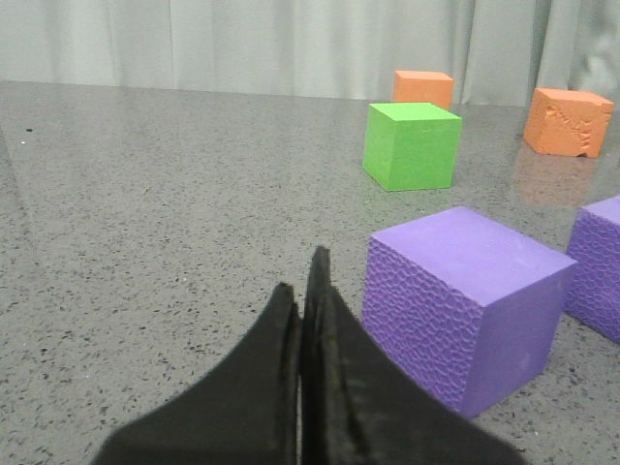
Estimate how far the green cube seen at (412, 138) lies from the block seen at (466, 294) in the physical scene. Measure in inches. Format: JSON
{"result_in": 9.4}
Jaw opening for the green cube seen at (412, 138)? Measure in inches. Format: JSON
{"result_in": 3.2}
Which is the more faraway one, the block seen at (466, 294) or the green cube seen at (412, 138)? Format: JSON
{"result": "green cube"}
